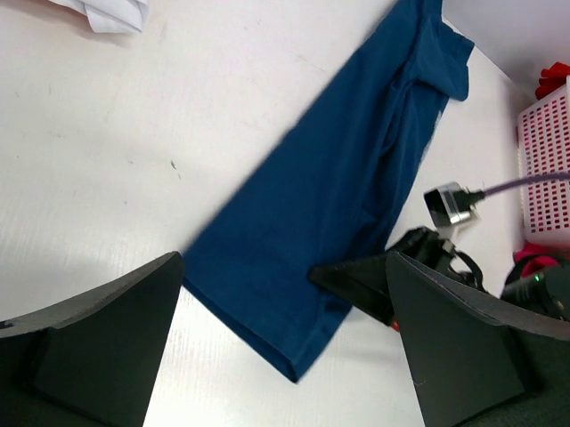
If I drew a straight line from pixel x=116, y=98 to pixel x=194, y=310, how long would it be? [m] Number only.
0.185
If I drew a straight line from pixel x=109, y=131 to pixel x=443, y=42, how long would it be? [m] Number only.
0.561
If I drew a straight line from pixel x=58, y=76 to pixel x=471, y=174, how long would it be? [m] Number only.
0.595
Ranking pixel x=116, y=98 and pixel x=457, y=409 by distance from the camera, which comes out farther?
pixel x=116, y=98
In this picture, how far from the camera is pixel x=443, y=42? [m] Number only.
0.582
